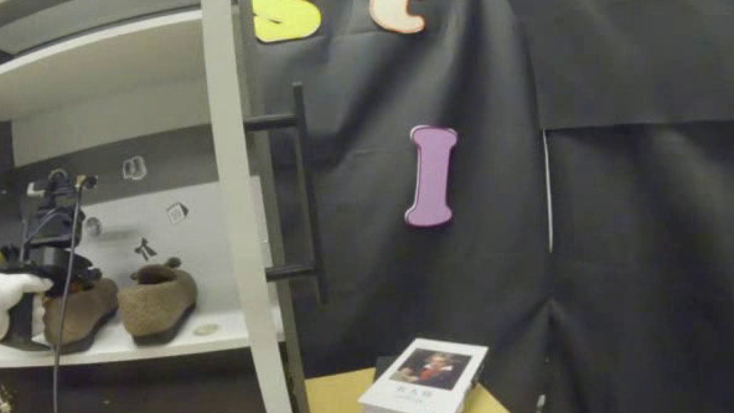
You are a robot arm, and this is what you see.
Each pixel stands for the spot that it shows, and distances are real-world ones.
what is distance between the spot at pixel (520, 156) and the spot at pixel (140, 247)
0.959 meters
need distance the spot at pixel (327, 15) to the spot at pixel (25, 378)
I get 1.150 meters.
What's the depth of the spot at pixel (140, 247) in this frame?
Maybe 0.644 meters.
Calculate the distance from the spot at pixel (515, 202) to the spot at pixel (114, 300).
I get 0.987 meters.
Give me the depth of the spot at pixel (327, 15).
0.950 meters from the camera.
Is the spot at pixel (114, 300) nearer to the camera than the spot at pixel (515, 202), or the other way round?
The spot at pixel (114, 300) is the nearer one.
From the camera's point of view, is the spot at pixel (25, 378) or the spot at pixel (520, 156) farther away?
The spot at pixel (520, 156), I'd say.
